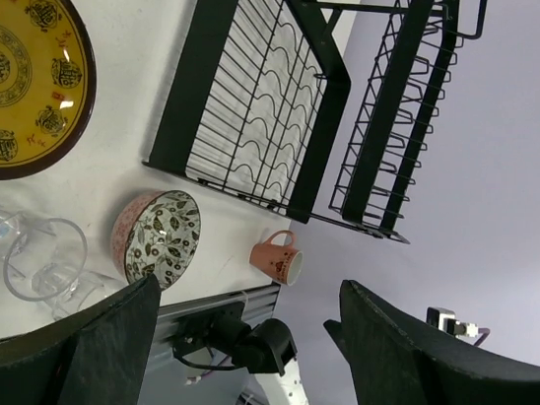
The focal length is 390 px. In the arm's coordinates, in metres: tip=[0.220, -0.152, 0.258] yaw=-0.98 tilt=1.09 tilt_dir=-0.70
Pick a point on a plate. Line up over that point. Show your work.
Plate: pixel (23, 69)
Spot straight below the gripper: left of the picture
Gap right in the picture ≈ 0.084 m
Gap up in the picture ≈ 0.036 m
Picture right, in the arm's axes = (cos(yaw), sin(yaw)) = (cos(-0.98), sin(-0.98)) = (0.557, -0.830)
Picture up, in the arm's axes = (-sin(yaw), cos(yaw)) = (0.830, 0.557)
Move = gap right × picture right + gap up × picture up = 0.084 × (0.557, -0.830) + 0.036 × (0.830, 0.557) = (0.077, -0.050) m
Goal = tip + move = (0.220, -0.152) + (0.077, -0.050) = (0.297, -0.202) m
Distance to move = √(0.077² + (-0.050)²) = 0.092 m
Lined up before the move (within 0.02 m)? 0.092 ≥ 0.02, so no
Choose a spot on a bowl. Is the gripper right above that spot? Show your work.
Bowl: pixel (157, 231)
Spot straight below the gripper: left of the picture
Gap right in the picture ≈ 0.145 m
Gap up in the picture ≈ -0.134 m
Picture right, in the arm's axes = (cos(yaw), sin(yaw)) = (cos(-0.98), sin(-0.98)) = (0.557, -0.830)
Picture up, in the arm's axes = (-sin(yaw), cos(yaw)) = (0.830, 0.557)
Move = gap right × picture right + gap up × picture up = 0.145 × (0.557, -0.830) + (-0.134) × (0.830, 0.557) = (-0.030, -0.195) m
Goal = tip + move = (0.220, -0.152) + (-0.030, -0.195) = (0.190, -0.347) m
Distance to move = √((-0.030)² + (-0.195)²) = 0.197 m
Lined up (within 0.02 m)? 0.197 ≥ 0.02, so no
